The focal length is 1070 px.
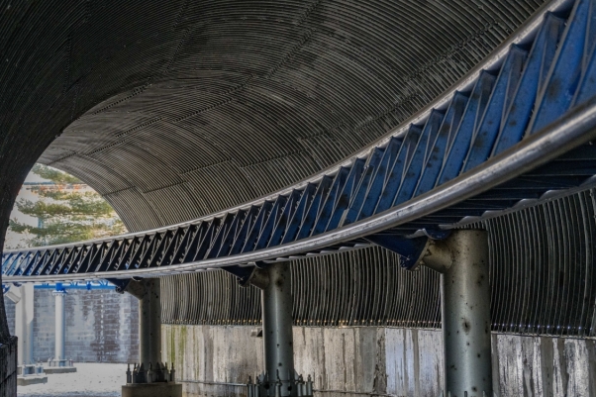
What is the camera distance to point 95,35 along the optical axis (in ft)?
49.2

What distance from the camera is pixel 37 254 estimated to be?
3419 centimetres

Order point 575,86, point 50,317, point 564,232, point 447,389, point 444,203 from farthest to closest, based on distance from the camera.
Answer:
point 50,317, point 564,232, point 447,389, point 444,203, point 575,86

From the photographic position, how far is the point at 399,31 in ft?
52.9

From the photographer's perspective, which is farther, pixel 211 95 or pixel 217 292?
pixel 217 292

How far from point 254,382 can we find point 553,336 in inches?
401

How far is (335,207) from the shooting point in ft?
52.7

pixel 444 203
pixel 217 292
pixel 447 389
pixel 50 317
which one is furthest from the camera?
pixel 50 317

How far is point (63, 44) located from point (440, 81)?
5.74 meters

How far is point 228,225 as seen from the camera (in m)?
23.2

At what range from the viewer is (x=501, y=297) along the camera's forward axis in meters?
18.2

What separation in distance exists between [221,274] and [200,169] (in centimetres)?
327

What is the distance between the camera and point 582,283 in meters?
15.3

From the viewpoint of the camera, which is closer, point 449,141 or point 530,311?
point 449,141

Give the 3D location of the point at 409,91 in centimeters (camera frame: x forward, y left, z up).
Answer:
(1759, -183, 176)

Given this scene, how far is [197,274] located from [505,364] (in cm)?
1654

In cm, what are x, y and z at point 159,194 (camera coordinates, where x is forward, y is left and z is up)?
(3270, 423, 12)

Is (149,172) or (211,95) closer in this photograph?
(211,95)

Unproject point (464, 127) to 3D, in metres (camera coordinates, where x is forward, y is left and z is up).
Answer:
(10.81, -1.68, 0.72)

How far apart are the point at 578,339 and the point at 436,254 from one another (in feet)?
8.81

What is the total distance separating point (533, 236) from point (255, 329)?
40.0ft

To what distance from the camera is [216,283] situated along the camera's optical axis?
3096cm

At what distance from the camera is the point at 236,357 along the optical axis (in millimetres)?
28730
